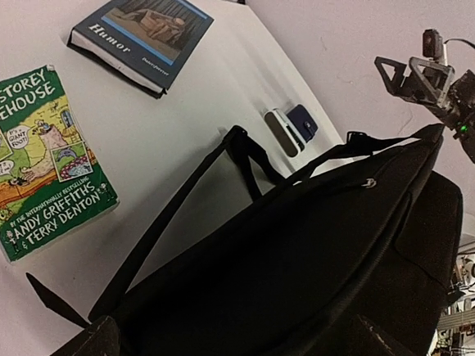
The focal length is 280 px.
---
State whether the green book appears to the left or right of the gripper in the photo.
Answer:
left
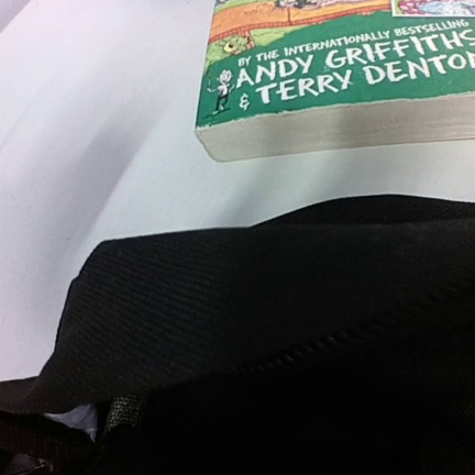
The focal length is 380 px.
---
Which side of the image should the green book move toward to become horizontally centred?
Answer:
left
